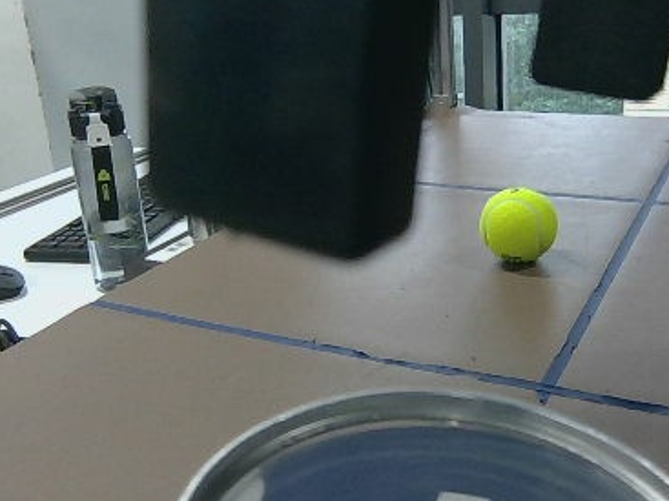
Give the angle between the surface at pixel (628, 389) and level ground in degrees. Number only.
0
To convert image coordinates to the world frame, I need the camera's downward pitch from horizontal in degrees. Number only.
21
